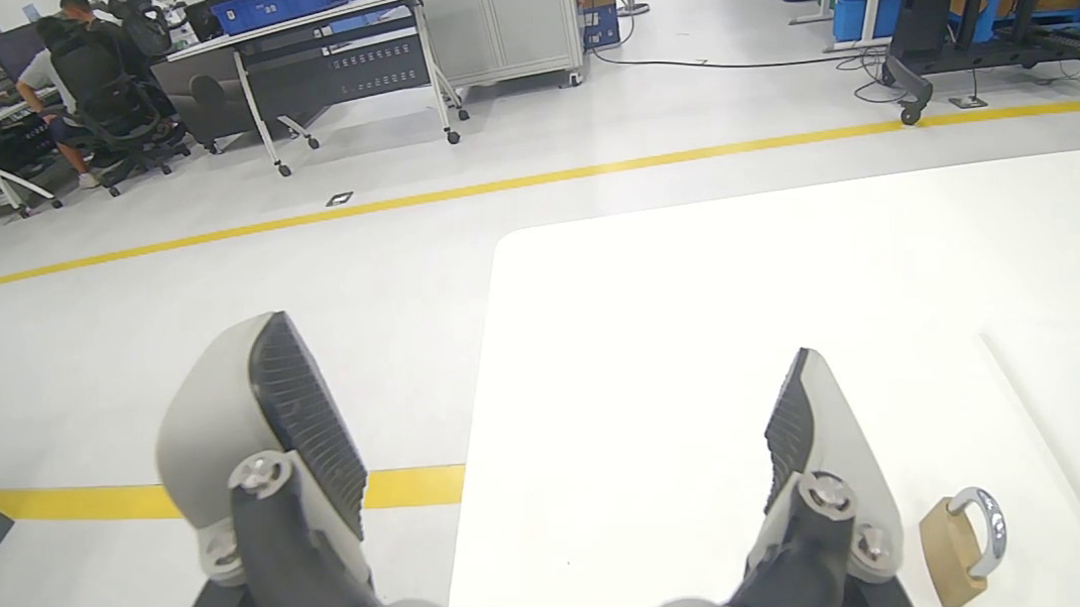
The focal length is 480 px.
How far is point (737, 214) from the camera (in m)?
0.477
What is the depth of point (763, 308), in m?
0.385
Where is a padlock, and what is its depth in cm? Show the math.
Location: (965, 550)
Edge pixels: (949, 497), (983, 591)
Size in the image = √((983 − 949)² + (591 − 497)²) = 100 px
Physical size ≈ 4.3 cm
Depth = focal length × physical size / size in the image = 480 × 4.3 / 100 = 20.6 cm
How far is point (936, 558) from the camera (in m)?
0.233
